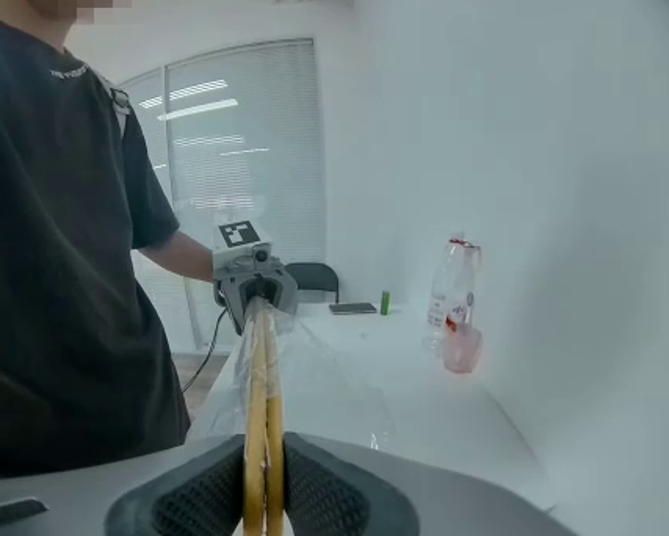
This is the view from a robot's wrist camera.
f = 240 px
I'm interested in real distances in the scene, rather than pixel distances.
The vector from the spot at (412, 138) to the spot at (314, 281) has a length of 1052 mm.
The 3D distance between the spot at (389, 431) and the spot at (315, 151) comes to 1621 mm.
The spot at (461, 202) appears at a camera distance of 625 mm.
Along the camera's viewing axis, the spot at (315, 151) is 1569 mm out.
